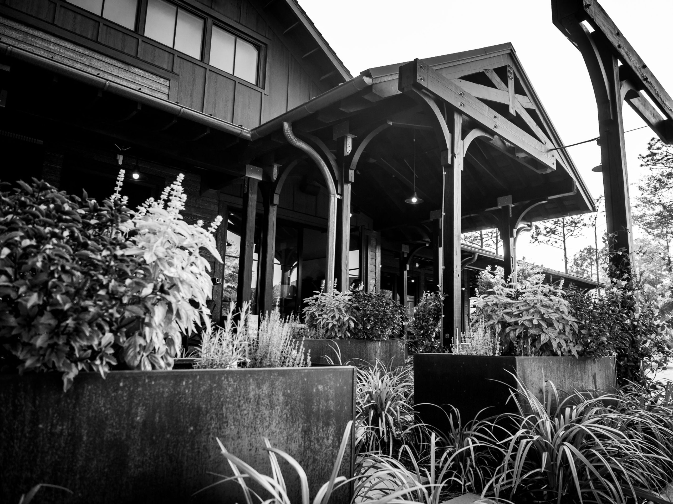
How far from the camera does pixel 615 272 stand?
4.32 meters

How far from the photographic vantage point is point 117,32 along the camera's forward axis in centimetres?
645

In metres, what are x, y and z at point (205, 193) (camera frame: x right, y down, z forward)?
(-2.12, -0.94, 7.47)

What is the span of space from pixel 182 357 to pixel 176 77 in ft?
18.7

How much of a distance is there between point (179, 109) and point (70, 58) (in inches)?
73.7

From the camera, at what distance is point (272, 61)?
826 centimetres

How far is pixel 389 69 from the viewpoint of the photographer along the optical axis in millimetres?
4863

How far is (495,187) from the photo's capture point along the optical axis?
909 cm

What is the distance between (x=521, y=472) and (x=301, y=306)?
6.88m

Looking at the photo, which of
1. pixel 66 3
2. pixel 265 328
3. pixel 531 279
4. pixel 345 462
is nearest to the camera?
pixel 345 462

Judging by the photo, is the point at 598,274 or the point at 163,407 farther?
the point at 598,274

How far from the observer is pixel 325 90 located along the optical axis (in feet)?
29.3

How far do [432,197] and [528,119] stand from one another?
2646mm

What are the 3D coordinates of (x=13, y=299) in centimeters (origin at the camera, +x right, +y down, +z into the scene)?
(-96, 14, 137)

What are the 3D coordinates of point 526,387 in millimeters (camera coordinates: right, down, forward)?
(1106, 789, 2701)

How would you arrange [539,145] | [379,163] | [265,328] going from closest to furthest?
[265,328]
[539,145]
[379,163]

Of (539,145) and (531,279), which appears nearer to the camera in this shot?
(531,279)

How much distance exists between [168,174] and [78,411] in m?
6.30

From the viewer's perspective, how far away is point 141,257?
1.55 meters

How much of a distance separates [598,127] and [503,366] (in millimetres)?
3836

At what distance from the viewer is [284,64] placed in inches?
332

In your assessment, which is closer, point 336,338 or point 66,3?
point 336,338

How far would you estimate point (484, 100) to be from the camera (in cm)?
673
